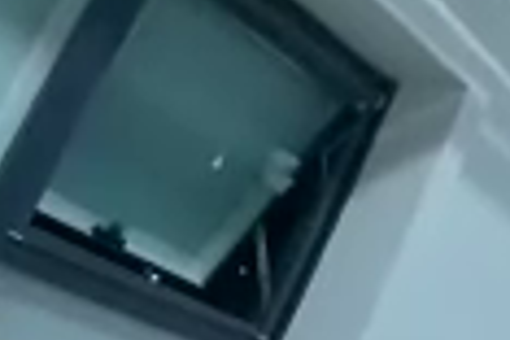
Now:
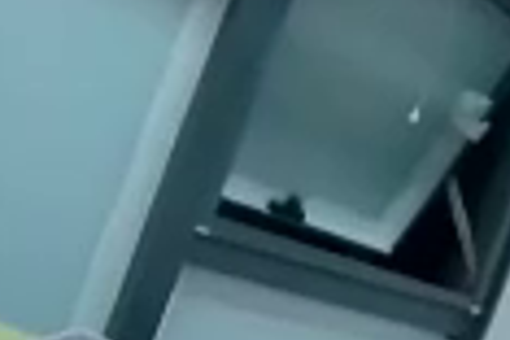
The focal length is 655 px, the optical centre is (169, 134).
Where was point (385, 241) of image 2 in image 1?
[198, 275]
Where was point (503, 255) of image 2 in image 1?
[292, 294]
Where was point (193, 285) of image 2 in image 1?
[5, 282]
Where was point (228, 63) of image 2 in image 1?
[56, 98]
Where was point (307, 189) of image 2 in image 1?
[128, 219]
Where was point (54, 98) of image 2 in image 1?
out of view
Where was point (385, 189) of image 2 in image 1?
[202, 229]
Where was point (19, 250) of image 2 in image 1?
out of view
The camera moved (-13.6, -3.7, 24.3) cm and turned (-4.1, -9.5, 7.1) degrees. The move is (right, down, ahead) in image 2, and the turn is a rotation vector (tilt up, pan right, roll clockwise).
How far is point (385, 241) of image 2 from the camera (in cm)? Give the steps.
Match in image 1: (198, 275)
Lens distortion: too large to triangulate
Depth ≈ 163.3 cm
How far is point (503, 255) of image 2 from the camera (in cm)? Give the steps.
Match in image 1: (292, 294)
Lens distortion: too large to triangulate
Depth ≈ 150.8 cm
